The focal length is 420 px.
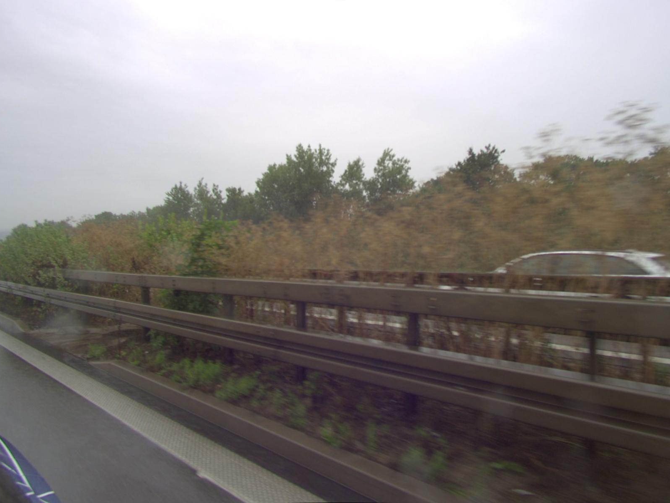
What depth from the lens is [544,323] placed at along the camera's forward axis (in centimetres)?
259

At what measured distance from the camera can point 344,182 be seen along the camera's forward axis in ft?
131

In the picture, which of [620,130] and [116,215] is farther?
[116,215]

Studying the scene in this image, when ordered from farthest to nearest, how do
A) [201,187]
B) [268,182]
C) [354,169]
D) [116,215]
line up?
[201,187] > [268,182] > [354,169] > [116,215]

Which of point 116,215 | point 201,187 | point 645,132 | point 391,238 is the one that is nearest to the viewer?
point 645,132

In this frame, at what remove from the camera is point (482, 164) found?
30858 millimetres

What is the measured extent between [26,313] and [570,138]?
37.4 feet

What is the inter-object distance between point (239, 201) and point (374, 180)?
22852mm

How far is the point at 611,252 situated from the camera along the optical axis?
9.99 ft

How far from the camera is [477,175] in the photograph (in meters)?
29.8

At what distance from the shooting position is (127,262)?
9396 millimetres

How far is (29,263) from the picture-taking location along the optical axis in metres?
9.79

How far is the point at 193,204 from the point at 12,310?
166 ft

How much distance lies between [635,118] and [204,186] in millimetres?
61045

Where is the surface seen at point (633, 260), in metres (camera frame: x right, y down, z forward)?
(2.00, 0.06, 2.77)

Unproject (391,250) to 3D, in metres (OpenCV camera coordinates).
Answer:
(0.76, -0.01, 5.62)

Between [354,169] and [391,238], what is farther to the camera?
[354,169]

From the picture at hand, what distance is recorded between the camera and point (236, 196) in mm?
54133

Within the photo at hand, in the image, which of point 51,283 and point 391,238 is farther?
point 51,283

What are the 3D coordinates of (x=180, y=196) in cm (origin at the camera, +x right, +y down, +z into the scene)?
(-2262, -784, 6148)

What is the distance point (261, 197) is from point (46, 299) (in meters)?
38.1

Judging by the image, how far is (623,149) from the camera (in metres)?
3.09

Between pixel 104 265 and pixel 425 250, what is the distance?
790 cm
